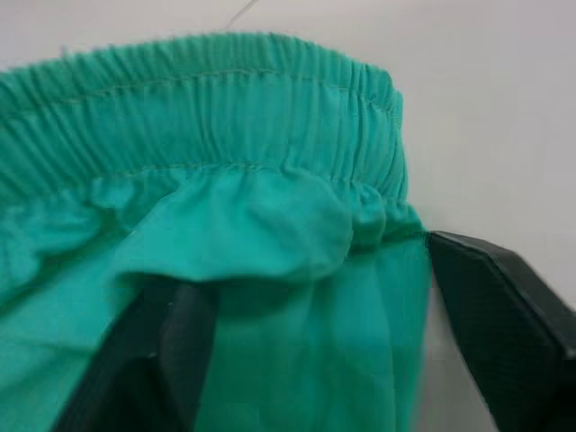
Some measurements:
How far is point (200, 298) from me, looking through this camera? approximately 2.8 inches
Guess how far the gathered elastic waistband located at (208, 98) is from the lens. approximately 3.3 inches
I want to know how far point (275, 46) is from the camera. approximately 3.2 inches
Can you tell how far point (112, 65) is from the camera? approximately 3.1 inches
